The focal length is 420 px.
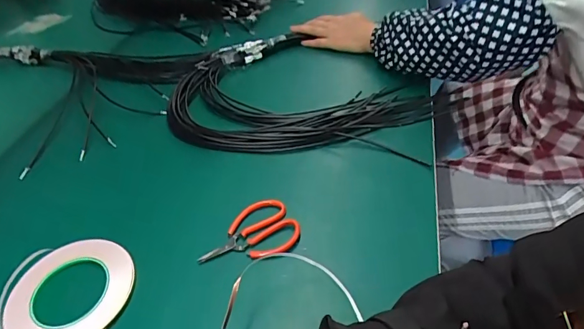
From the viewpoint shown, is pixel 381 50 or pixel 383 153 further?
pixel 381 50

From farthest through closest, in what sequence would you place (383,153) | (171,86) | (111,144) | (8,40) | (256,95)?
1. (8,40)
2. (256,95)
3. (171,86)
4. (111,144)
5. (383,153)

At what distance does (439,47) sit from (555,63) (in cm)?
19.5

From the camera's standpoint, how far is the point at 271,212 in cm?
50.1

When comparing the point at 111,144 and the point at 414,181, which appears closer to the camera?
the point at 414,181

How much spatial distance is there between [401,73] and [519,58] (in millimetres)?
167

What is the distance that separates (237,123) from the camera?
2.092ft

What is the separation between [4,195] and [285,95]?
1.566 feet

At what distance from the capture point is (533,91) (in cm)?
73.1

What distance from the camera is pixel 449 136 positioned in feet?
3.62

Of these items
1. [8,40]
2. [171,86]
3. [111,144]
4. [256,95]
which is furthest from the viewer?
[8,40]

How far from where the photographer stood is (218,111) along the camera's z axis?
670 mm

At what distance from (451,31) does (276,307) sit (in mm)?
417

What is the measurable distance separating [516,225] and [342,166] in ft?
1.27

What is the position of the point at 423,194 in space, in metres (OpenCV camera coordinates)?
(0.161, 0.036, 0.514)

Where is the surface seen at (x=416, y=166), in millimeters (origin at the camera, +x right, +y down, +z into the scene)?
(160, 3, 540)

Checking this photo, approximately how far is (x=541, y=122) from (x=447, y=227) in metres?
0.24

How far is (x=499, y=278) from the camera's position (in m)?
0.34

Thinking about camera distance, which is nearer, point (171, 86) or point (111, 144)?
point (111, 144)

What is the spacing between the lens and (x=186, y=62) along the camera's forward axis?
0.75 metres

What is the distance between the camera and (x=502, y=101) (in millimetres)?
968

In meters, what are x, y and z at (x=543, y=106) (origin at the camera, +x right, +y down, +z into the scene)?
(0.408, -0.094, 0.683)

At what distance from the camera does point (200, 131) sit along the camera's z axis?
2.041 ft
